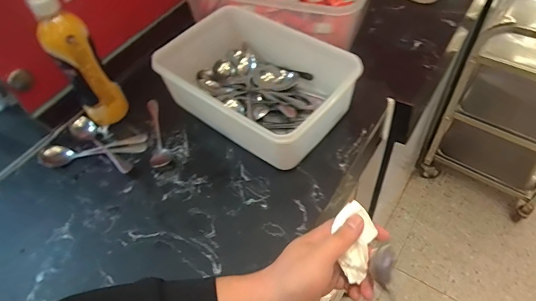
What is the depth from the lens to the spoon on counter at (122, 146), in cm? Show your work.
Edges: (37, 158), (147, 144)
Physical span parallel to the image plane ≈ 17.8 cm
Apparent span = √((147 - 37)² + (158 - 144)²) = 111 px
Focal length ≈ 370 px
Distance = focal length × physical span / apparent span = 370 × 17.8 / 111 = 59.3 cm
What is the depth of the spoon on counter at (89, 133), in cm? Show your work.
Edges: (73, 121), (133, 166)
Physical span parallel to the image plane ≈ 12.0 cm
Apparent span = √((133 - 73)² + (166 - 121)²) = 75 px
Distance = focal length × physical span / apparent span = 370 × 12.0 / 75 = 59.2 cm
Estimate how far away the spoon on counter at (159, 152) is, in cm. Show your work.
Edges: (156, 99), (159, 167)
Physical span parallel to the image plane ≈ 11.0 cm
Apparent span = √((159 - 156)² + (167 - 99)²) = 68 px
Distance = focal length × physical span / apparent span = 370 × 11.0 / 68 = 59.9 cm
